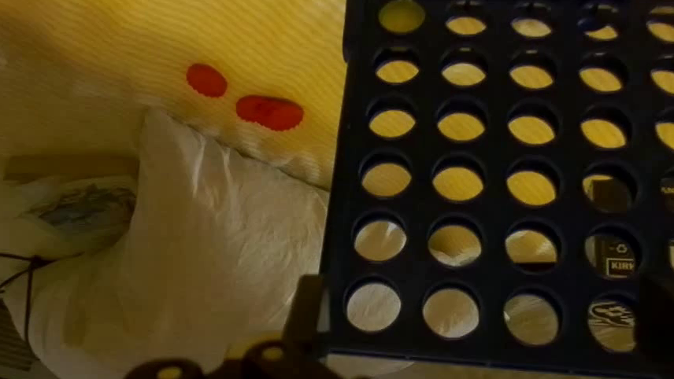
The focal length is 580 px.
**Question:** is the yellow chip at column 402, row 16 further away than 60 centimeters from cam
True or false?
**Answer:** false

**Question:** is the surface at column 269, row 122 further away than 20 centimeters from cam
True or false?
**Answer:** true

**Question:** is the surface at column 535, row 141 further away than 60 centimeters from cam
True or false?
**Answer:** false

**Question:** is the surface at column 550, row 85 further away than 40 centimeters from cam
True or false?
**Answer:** false

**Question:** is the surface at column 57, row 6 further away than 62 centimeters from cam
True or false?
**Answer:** false

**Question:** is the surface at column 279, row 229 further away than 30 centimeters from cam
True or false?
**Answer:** true

